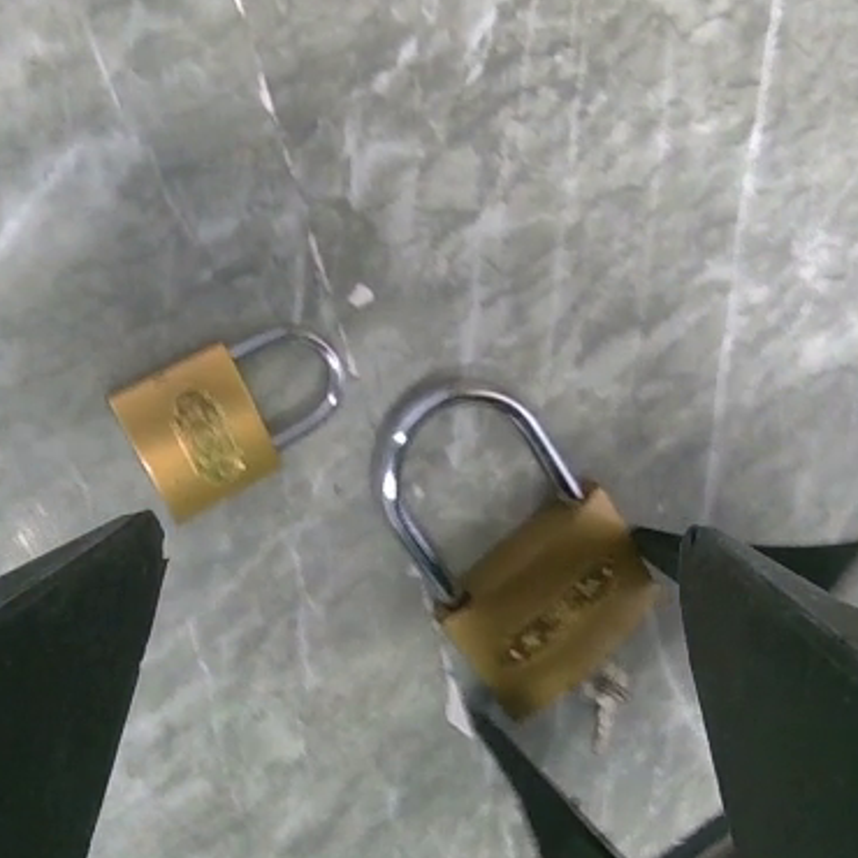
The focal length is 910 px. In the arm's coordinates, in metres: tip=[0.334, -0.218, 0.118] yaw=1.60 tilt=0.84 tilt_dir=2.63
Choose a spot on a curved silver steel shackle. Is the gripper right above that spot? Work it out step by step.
Curved silver steel shackle: pixel (427, 397)
Spot straight below the gripper: (251, 440)
Offset right in the picture: about 0.056 m
Offset up in the picture: about 0.005 m
Picture right, in the arm's axes = (cos(yaw), sin(yaw)) = (cos(1.60), sin(1.60)) = (-0.029, 1.000)
Picture up, in the arm's axes = (-sin(yaw), cos(yaw)) = (-1.000, -0.029)
Move = offset right * picture right + offset up * picture up = 0.056 * (-0.029, 1.000) + 0.005 * (-1.000, -0.029) = (-0.007, 0.056) m
Target = tip + move = (0.334, -0.218) + (-0.007, 0.056) = (0.327, -0.162) m
Distance to move = sqrt((-0.007)^2 + 0.056^2) = 0.056 m
Lined up (within 0.02 m)? 0.056 >= 0.02, so no
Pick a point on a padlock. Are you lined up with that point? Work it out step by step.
Padlock: pixel (562, 590)
Spot straight below the gripper: (251, 440)
Offset right in the picture: about 0.097 m
Offset up in the picture: about -0.057 m
Picture right, in the arm's axes = (cos(yaw), sin(yaw)) = (cos(1.60), sin(1.60)) = (-0.029, 1.000)
Picture up, in the arm's axes = (-sin(yaw), cos(yaw)) = (-1.000, -0.029)
Move = offset right * picture right + offset up * picture up = 0.097 * (-0.029, 1.000) + (-0.057) * (-1.000, -0.029) = (0.054, 0.099) m
Target = tip + move = (0.334, -0.218) + (0.054, 0.099) = (0.388, -0.119) m
Distance to move = sqrt(0.054^2 + 0.099^2) = 0.113 m
Lined up (within 0.02 m)? 0.113 >= 0.02, so no
